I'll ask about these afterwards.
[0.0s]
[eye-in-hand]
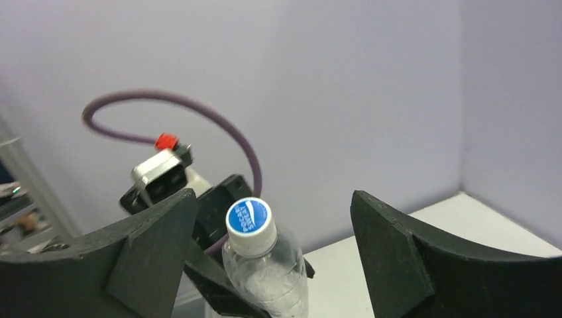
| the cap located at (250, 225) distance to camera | 17.9 cm |
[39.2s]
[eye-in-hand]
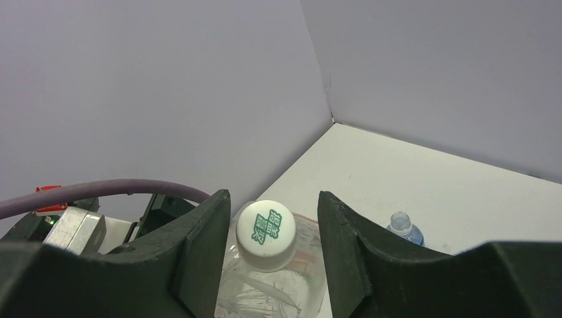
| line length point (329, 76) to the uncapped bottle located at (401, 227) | 57.5 cm |
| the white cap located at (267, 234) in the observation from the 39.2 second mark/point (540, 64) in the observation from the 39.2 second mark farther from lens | Point (540, 64) in the observation from the 39.2 second mark |
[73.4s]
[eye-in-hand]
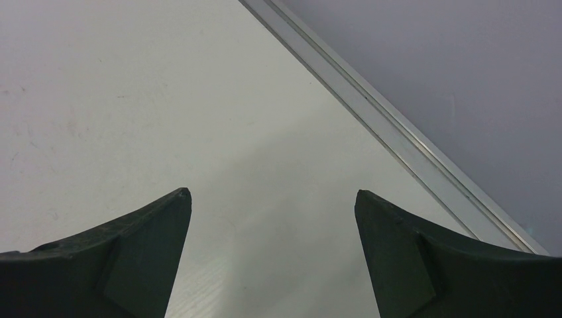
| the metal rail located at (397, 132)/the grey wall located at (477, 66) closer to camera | The grey wall |
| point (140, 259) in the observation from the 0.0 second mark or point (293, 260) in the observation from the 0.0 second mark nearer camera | Point (140, 259) in the observation from the 0.0 second mark |
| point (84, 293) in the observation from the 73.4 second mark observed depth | 6.7 cm |
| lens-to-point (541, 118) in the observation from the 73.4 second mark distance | 22.2 cm |
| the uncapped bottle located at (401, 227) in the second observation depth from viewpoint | 42.9 cm |
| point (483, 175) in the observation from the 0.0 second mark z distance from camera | 78.7 cm |
